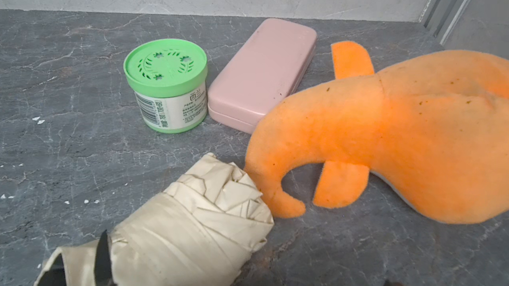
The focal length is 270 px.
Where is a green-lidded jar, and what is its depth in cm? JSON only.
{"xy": [166, 65], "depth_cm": 21.7}
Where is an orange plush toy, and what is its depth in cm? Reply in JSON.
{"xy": [452, 123], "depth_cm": 15.7}
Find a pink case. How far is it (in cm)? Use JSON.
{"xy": [262, 75], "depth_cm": 24.6}
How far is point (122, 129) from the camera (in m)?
0.239
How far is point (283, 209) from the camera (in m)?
0.182
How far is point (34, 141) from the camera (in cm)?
22.7
